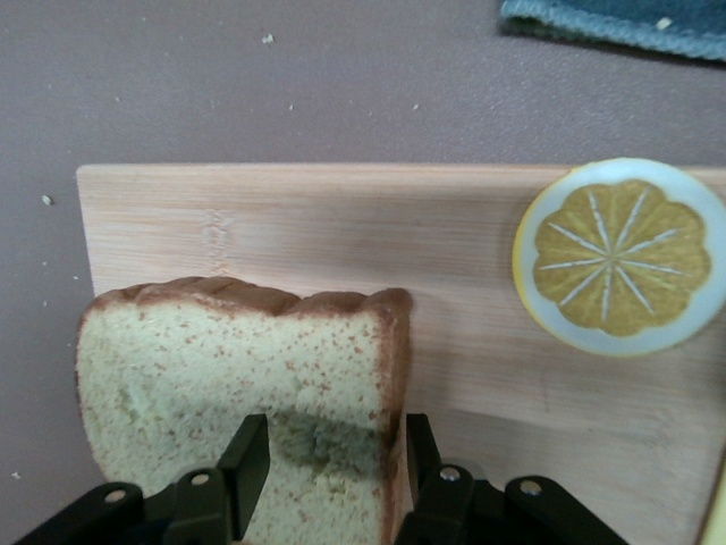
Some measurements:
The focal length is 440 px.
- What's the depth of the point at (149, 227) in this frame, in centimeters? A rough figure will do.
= 18
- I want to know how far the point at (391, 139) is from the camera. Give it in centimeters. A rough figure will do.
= 15
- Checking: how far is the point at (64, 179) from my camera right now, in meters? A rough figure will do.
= 0.21
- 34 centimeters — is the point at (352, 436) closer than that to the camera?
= Yep.
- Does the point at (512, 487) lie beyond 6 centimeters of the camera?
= Yep.
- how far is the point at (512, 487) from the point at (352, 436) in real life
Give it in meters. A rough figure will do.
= 0.06
